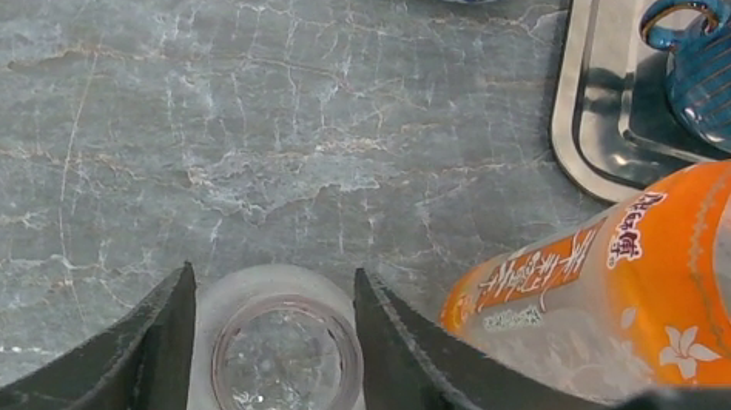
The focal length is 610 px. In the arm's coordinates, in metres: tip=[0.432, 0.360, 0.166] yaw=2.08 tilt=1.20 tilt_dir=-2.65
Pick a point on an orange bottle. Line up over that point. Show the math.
Orange bottle: at (626, 292)
Spot straight below the gripper: (268, 342)
Error right in the image ≈ 0.083 m
Error up in the image ≈ -0.004 m
Image right, in the arm's axes = (cos(yaw), sin(yaw)) = (cos(2.08), sin(2.08)) = (-0.487, 0.873)
Image up, in the arm's axes = (-sin(yaw), cos(yaw)) = (-0.873, -0.487)
Move = error right × image right + error up × image up = 0.083 × (-0.487, 0.873) + (-0.004) × (-0.873, -0.487) = (-0.037, 0.074) m
Goal = tip + move = (0.432, 0.360) + (-0.037, 0.074) = (0.395, 0.434) m
Distance to move = √((-0.037)² + 0.074²) = 0.083 m
Lined up to begin with (within 0.02 m)? 0.083 ≥ 0.02, so no
